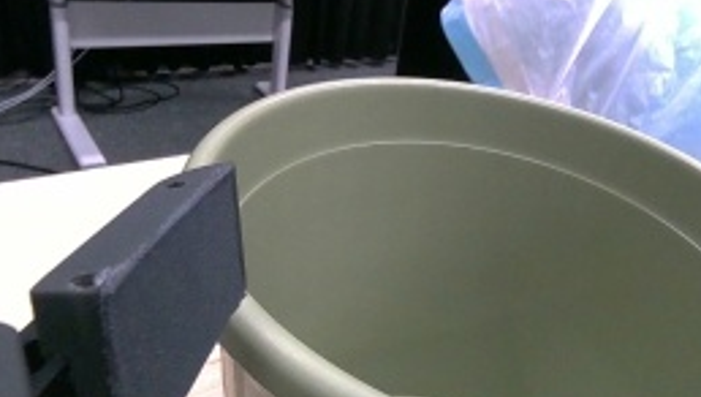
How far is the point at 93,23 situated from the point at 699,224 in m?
2.06

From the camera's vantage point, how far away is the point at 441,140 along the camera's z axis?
0.27m

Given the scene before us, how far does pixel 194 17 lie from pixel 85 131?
0.53 metres

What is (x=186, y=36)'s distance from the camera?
212.9cm

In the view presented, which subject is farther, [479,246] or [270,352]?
[479,246]

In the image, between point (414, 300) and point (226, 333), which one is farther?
point (414, 300)

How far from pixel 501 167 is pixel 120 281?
221mm

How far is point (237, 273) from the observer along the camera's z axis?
0.10 meters

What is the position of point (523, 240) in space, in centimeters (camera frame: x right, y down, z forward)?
(8.0, 2.0, 26.8)

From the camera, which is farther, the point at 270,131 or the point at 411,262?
the point at 411,262

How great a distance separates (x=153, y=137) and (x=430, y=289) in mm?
1946

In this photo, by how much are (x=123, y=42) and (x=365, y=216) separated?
1.99 meters

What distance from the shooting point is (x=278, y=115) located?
0.751 ft

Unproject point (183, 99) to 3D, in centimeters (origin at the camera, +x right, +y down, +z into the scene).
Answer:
(-63.6, -38.8, 236.6)

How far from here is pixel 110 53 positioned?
2356mm

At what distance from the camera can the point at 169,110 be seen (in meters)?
2.27

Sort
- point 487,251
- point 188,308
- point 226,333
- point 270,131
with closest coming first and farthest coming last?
point 188,308 < point 226,333 < point 270,131 < point 487,251

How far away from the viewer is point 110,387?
69 mm

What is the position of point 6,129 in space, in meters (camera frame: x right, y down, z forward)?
(-1.068, -0.224, 1.998)

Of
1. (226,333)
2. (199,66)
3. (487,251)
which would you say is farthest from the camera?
(199,66)

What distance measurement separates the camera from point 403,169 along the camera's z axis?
0.876ft

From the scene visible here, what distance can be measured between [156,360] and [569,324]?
0.22 metres

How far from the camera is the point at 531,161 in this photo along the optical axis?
0.861 feet
